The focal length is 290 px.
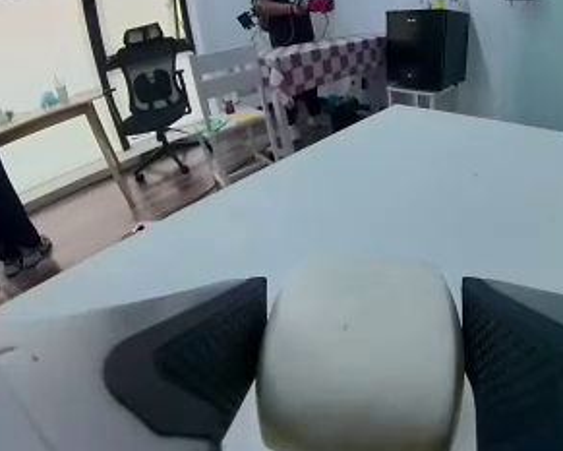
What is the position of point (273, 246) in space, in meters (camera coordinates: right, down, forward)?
(-0.006, 0.017, 0.248)

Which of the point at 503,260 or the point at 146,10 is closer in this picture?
the point at 503,260

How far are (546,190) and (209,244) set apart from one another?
0.998 feet

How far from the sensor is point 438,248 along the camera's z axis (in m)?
0.19

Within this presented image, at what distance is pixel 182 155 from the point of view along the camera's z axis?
8.750 feet

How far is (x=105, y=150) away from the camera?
1.88 meters

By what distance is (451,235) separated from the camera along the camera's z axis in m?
0.20

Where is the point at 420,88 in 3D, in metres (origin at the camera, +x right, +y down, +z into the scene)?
(0.836, -0.825, 1.501)

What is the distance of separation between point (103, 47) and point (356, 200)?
3.05 m

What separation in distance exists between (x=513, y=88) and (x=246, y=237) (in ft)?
6.36

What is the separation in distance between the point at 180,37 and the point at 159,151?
1.24 metres

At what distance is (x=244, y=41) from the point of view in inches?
105.35

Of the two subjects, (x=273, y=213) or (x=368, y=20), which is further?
(x=368, y=20)

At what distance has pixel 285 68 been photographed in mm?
1357

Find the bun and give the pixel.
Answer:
(360, 362)

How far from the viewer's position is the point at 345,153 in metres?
0.34

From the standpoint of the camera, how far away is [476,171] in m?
0.24

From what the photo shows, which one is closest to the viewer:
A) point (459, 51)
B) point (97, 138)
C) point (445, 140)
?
point (445, 140)
